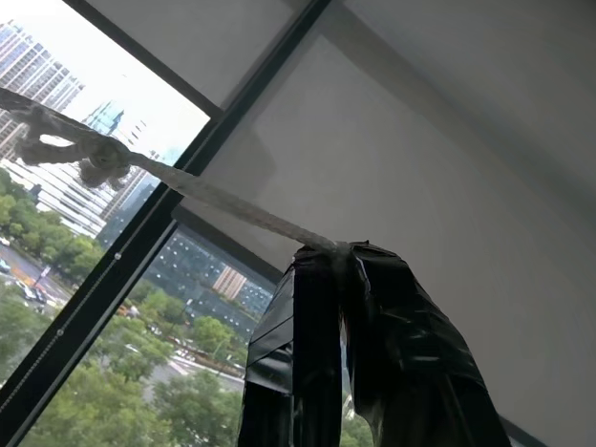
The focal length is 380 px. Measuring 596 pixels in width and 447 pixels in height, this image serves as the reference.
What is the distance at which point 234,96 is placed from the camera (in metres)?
0.863

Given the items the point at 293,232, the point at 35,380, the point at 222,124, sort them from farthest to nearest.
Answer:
the point at 222,124 > the point at 35,380 > the point at 293,232

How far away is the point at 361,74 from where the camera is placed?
3.041 feet

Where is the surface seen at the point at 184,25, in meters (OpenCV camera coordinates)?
(-0.255, -0.446, 0.838)

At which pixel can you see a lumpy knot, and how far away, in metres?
[99,159], 0.085 metres

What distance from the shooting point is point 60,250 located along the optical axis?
72.8 cm

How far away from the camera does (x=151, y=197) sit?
2.560ft

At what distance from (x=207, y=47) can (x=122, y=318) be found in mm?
620

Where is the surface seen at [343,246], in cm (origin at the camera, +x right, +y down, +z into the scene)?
(1.0, 0.5, 8.7)

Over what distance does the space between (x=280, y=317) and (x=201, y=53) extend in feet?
2.956

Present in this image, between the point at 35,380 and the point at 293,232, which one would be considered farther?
the point at 35,380

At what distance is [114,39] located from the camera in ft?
2.700

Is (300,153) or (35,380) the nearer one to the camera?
(35,380)

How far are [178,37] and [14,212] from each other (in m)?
0.497

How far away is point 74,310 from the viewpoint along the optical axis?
2.277ft

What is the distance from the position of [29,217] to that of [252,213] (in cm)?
80.4

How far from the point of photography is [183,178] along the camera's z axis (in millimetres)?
89

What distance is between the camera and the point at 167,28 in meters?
0.830
